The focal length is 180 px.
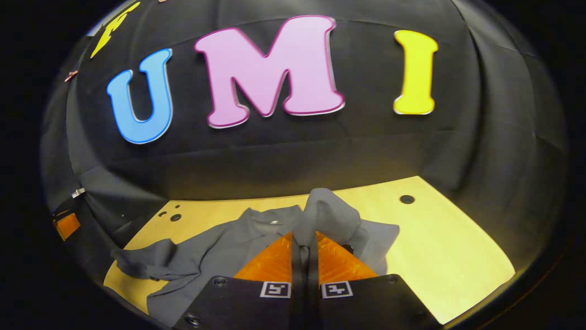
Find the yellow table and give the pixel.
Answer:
(444, 264)

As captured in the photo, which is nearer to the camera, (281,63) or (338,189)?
(281,63)

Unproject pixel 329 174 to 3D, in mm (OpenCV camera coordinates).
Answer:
(114, 34, 555)

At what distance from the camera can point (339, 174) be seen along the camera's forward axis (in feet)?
1.823

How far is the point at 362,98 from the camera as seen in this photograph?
0.409 metres

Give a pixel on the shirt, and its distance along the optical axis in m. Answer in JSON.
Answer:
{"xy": [211, 255], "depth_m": 0.385}

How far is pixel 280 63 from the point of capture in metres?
0.357

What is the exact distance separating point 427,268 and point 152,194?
0.983 meters

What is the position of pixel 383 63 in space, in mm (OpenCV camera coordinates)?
(236, -300, 350)

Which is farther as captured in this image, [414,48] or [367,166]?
[367,166]

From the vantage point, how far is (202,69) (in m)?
0.351

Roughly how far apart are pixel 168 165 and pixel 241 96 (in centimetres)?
37.4

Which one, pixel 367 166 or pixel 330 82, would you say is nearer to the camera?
pixel 330 82

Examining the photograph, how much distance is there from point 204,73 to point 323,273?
49.5 cm

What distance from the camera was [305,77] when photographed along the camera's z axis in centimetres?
37.8

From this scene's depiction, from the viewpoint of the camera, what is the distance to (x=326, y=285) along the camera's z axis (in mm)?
66

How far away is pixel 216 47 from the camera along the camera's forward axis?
0.319 meters

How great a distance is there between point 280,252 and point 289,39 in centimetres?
45.6

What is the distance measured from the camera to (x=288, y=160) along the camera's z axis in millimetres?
520
